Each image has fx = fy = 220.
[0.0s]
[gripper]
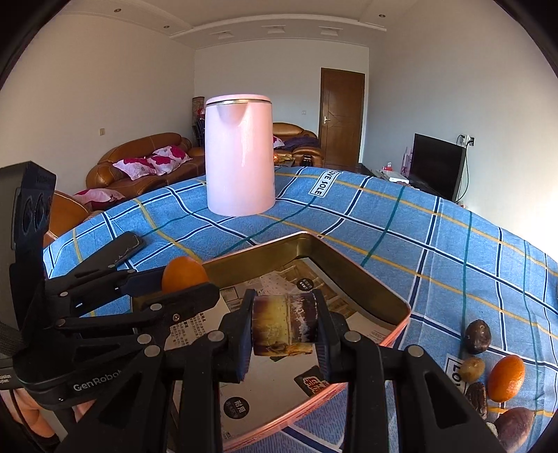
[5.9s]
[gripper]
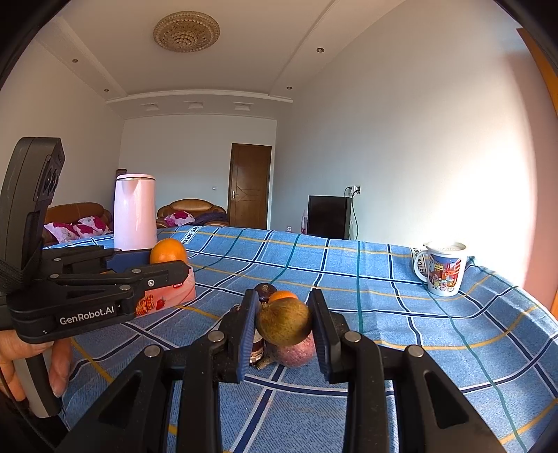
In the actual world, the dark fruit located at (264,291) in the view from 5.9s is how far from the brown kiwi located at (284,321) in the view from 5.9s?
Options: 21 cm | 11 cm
21 cm

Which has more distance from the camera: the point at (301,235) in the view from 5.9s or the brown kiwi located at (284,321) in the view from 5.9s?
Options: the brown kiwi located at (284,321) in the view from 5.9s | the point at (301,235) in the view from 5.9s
the point at (301,235) in the view from 5.9s

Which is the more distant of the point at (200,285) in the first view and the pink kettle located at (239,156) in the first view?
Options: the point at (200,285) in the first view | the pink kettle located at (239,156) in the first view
the pink kettle located at (239,156) in the first view

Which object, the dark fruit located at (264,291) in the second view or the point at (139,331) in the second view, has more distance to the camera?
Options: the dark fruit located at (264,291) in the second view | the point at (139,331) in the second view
the dark fruit located at (264,291) in the second view

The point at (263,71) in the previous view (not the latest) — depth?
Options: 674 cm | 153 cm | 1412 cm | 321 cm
321 cm

